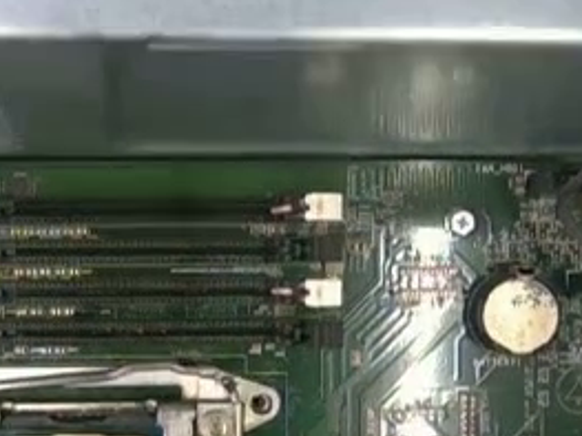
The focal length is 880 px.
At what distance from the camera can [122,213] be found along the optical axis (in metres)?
0.22

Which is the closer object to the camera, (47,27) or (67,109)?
(47,27)

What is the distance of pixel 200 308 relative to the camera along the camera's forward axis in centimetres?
22.6

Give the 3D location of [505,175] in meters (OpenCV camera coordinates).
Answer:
(0.056, -0.011, 0.247)

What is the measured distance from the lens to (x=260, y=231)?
0.753 ft

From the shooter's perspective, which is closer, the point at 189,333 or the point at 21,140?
the point at 21,140

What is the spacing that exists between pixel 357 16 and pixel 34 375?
6.37 inches

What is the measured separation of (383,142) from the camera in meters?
0.22

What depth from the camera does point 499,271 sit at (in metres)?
0.24

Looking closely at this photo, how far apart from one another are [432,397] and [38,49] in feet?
0.60

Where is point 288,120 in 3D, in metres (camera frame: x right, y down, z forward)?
(-0.001, -0.020, 0.186)

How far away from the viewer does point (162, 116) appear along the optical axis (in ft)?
0.59

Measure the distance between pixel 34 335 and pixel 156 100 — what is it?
0.09m

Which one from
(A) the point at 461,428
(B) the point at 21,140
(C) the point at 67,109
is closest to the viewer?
(C) the point at 67,109

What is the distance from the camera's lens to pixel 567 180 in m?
0.24

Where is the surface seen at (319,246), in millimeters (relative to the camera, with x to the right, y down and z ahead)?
(6, 7, 219)

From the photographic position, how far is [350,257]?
0.778 ft

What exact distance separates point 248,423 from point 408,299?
5.3cm

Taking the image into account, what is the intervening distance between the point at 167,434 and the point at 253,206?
0.06 meters

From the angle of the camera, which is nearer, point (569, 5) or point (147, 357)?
point (569, 5)

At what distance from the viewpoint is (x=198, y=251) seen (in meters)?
0.23

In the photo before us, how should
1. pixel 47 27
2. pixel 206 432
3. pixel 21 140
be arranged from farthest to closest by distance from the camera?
pixel 206 432 → pixel 21 140 → pixel 47 27

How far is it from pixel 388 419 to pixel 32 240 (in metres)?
0.10
